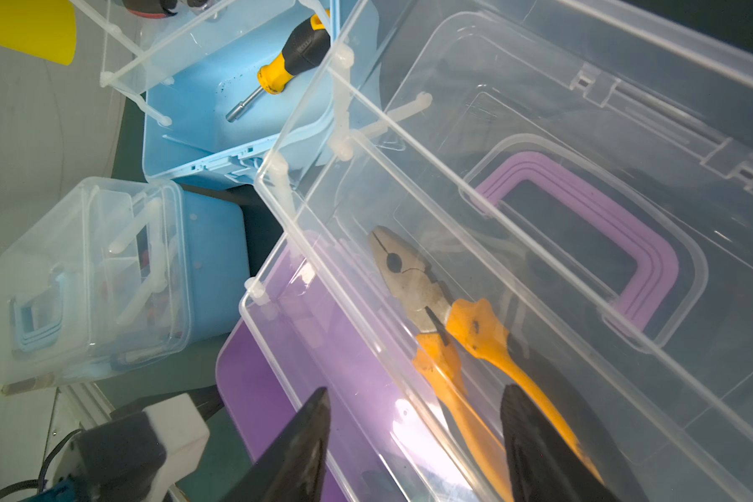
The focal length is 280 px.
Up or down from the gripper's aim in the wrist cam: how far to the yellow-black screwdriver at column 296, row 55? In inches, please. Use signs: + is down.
-4.8
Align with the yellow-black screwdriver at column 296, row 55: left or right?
left
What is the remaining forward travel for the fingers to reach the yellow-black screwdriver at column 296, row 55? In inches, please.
10.7
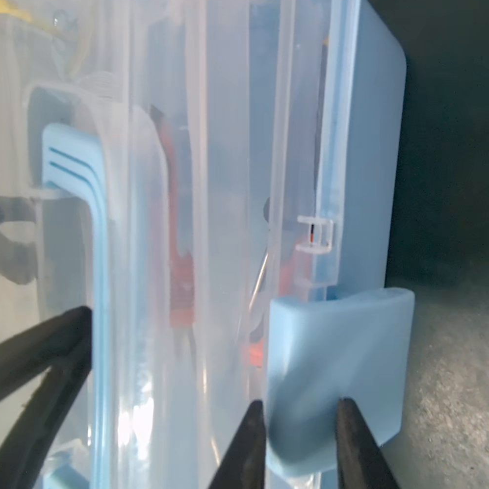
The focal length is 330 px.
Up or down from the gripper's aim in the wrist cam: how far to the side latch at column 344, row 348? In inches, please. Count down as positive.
-0.7
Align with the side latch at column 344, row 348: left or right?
right
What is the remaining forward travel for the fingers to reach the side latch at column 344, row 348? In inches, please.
0.3
